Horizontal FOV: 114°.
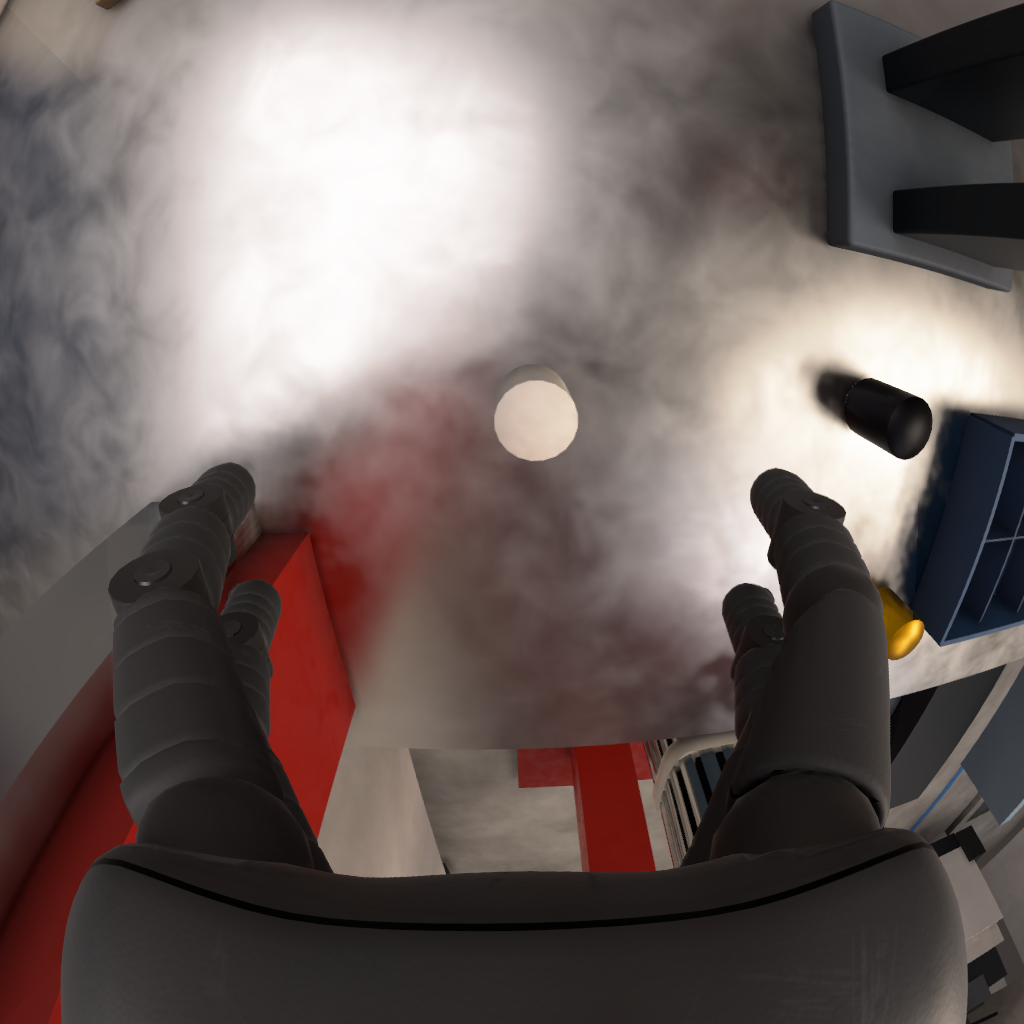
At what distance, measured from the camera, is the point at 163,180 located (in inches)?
9.49

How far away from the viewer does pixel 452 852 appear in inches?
84.87

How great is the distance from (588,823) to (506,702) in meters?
1.139

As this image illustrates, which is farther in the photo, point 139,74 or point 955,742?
point 955,742

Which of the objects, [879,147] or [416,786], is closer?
[879,147]

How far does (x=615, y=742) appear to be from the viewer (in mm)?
457

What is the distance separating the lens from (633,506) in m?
0.348

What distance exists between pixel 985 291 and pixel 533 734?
561 millimetres

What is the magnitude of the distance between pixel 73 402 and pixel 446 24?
1.269 ft

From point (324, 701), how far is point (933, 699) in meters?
1.447

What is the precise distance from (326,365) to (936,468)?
0.482 metres

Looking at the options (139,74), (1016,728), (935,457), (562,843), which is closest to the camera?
(139,74)

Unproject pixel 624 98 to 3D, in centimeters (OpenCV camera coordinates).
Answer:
(6.7, -24.5, 23.2)

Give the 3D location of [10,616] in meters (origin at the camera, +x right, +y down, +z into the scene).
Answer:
(-0.610, 0.127, 0.408)

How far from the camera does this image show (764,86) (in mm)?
221

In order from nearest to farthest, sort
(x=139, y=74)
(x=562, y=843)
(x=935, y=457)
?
(x=139, y=74) → (x=935, y=457) → (x=562, y=843)

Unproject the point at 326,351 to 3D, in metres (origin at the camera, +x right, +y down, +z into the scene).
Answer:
(-0.117, -0.101, 0.300)

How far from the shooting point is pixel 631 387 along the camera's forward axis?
0.312m

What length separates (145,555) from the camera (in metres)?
0.076

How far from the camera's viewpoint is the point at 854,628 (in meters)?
0.061

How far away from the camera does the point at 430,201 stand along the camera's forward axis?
262mm

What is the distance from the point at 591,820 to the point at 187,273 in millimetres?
1524

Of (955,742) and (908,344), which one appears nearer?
(908,344)
